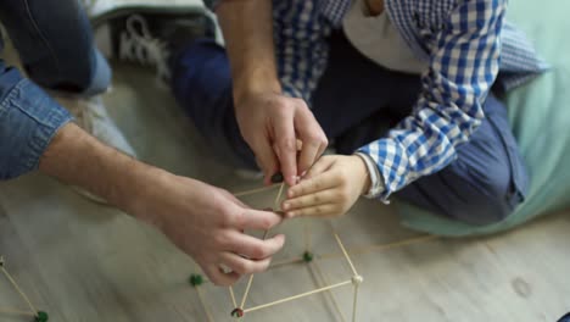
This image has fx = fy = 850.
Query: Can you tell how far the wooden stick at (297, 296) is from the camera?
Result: 95.7 cm
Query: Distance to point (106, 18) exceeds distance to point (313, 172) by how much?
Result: 36.5 cm
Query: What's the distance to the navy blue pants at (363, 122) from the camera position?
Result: 111.6 cm
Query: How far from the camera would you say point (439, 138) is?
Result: 94.2 cm
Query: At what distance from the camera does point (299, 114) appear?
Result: 90.5 cm
